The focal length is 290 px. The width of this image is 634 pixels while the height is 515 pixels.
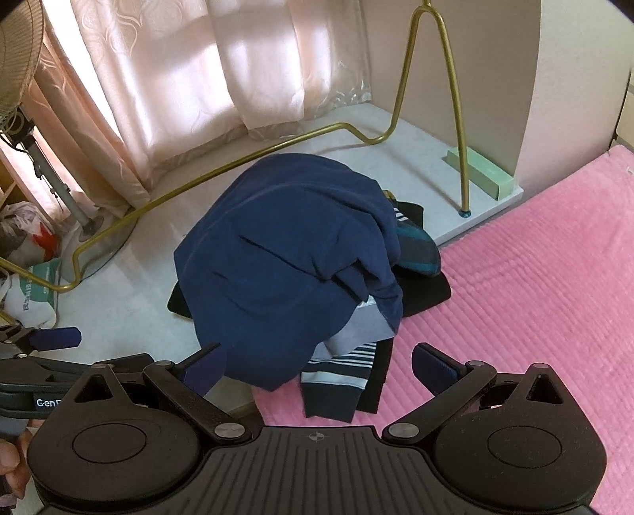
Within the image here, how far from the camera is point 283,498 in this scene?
39mm

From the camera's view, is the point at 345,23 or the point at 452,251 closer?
the point at 452,251

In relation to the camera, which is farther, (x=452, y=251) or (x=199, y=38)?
(x=199, y=38)

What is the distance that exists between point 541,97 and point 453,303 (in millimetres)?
487

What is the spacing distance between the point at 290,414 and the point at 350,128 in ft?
2.547

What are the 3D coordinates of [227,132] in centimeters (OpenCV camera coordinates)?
(-33.1, -51.7, 98.3)

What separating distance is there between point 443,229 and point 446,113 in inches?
14.80

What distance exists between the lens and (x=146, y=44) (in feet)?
2.003

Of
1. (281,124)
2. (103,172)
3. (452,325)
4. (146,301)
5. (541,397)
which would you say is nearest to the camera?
(541,397)

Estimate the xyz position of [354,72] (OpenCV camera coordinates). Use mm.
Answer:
(130, -674, 838)

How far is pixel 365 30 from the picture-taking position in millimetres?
704

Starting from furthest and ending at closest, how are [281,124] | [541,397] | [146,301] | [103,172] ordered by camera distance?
[281,124] → [103,172] → [146,301] → [541,397]

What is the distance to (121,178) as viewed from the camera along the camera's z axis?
2.407 ft

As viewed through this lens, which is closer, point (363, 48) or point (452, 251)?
point (452, 251)

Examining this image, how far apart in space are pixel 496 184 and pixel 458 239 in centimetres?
18.4

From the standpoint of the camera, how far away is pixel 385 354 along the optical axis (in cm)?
38.0

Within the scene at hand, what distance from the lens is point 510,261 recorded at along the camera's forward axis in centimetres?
44.9

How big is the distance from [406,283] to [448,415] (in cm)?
38.8

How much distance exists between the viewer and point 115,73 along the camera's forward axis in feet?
2.038

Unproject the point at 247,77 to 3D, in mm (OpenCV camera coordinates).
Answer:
(-215, -610, 771)

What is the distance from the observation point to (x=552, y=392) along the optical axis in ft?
0.210

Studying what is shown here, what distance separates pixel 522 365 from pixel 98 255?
3.333ft

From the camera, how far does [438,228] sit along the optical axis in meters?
0.521
